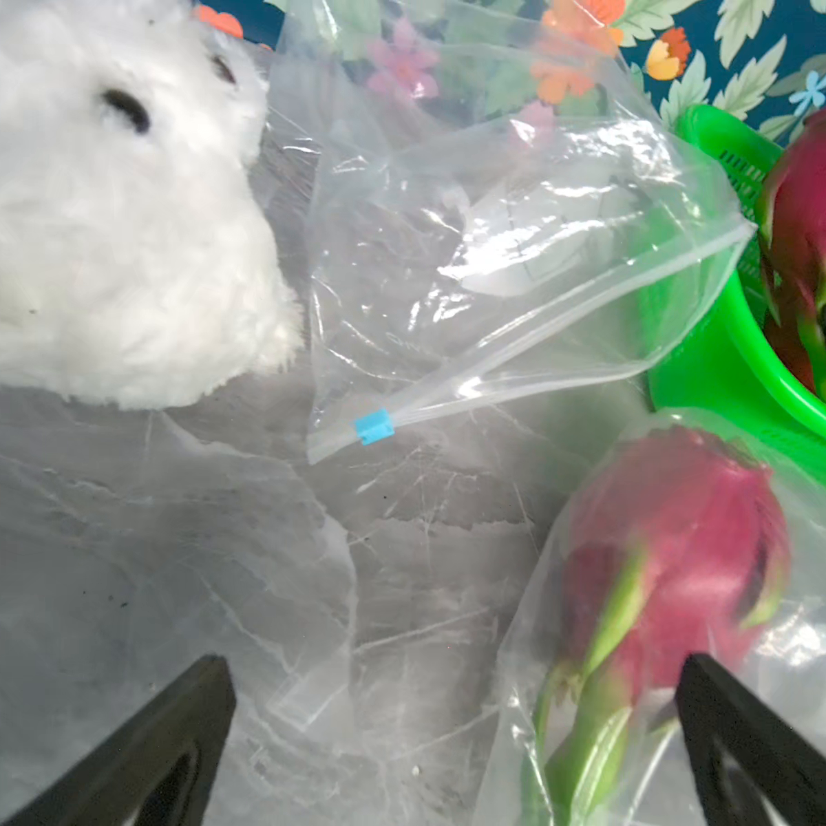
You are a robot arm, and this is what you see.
Compared with the jaws, is the empty bag at pixel (502,250) on the left or the right? right
What's the move from fingertips to the white plush toy at pixel (38,214), per gripper axis? Report lengths in cm. left: 10.6 cm, then up: 7.8 cm, then forward: 6.2 cm
From the end effector's own viewpoint, up or down to point at the empty bag at pixel (502,250)? up
What is the remaining forward travel for the fingers to reach the empty bag at pixel (502,250)? Report lengths in cm. 14.6 cm
